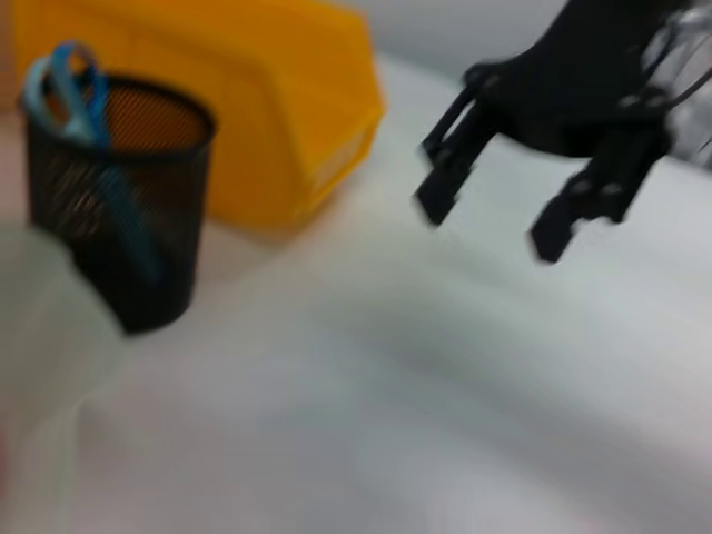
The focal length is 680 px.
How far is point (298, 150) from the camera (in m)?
0.376
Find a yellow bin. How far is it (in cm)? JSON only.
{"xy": [278, 106], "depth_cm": 36.7}
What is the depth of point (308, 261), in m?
0.421
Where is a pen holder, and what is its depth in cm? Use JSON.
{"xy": [161, 132], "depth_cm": 34.2}
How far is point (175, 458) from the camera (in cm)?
28.3
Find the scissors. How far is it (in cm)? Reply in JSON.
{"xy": [85, 128], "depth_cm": 30.1}
